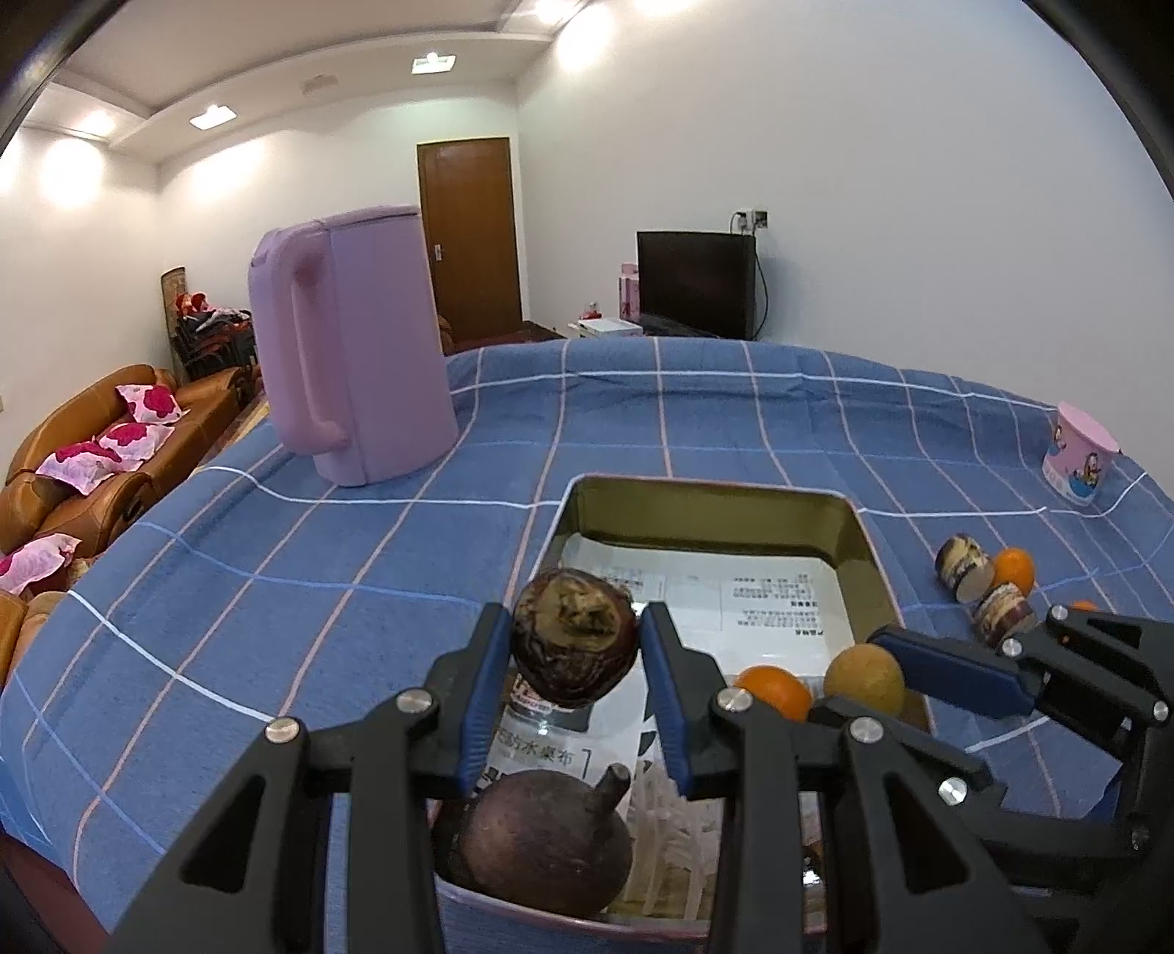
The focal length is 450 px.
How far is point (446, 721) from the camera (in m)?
0.074
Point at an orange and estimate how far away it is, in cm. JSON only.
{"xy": [768, 684], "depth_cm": 13.8}
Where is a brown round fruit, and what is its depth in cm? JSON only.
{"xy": [866, 674], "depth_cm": 9.4}
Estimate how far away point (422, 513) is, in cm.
28.9
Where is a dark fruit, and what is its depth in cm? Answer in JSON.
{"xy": [577, 641], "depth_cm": 11.1}
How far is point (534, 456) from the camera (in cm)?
35.3
